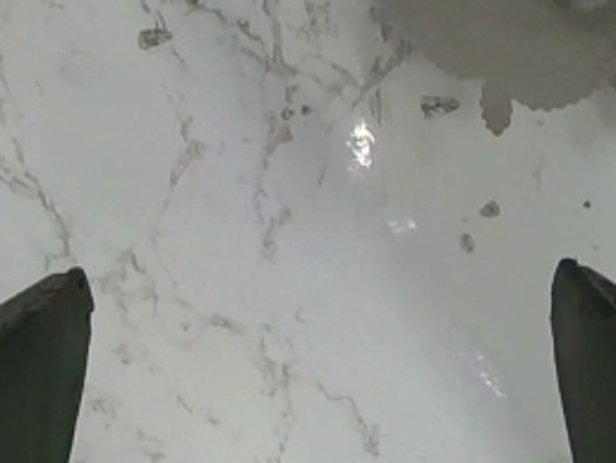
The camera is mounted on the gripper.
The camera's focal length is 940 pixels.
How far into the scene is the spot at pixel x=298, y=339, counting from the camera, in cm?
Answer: I'd say 28.9cm.
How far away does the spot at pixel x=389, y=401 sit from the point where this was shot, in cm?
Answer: The depth is 28.9cm.
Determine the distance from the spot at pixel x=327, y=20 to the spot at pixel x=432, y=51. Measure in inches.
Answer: approx 1.2in
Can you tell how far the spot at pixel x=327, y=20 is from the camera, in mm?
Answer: It's about 264mm away.
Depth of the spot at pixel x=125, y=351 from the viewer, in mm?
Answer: Around 299mm.
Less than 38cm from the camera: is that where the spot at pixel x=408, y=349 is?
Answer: Yes
